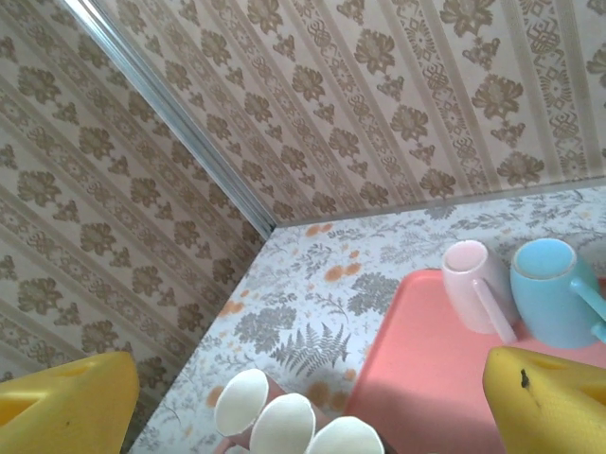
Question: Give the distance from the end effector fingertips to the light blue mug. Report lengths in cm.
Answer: 36.7

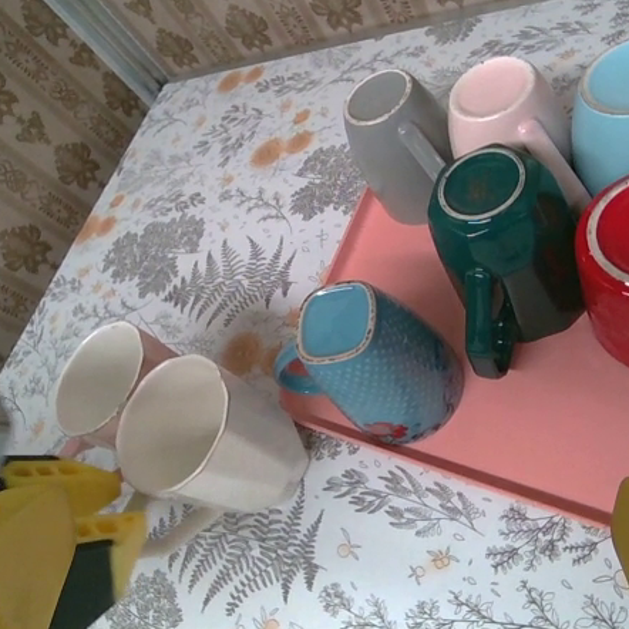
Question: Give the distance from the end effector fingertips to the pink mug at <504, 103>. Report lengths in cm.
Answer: 29.3

